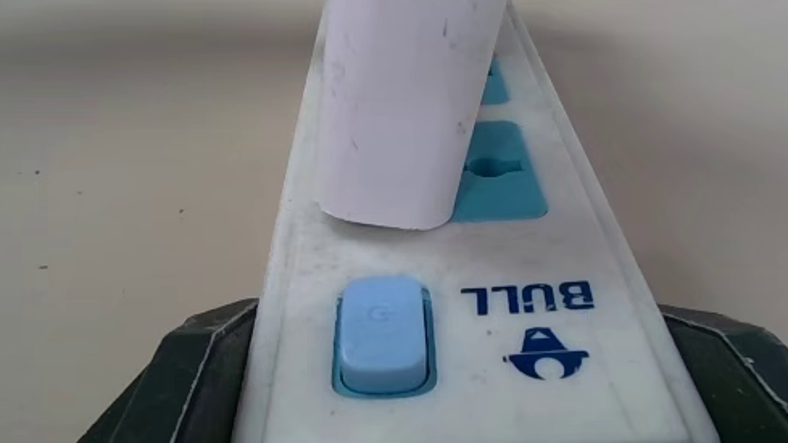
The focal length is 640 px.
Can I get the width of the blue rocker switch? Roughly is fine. 11 millimetres.
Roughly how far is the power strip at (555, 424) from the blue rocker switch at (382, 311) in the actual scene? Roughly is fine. 24 millimetres.
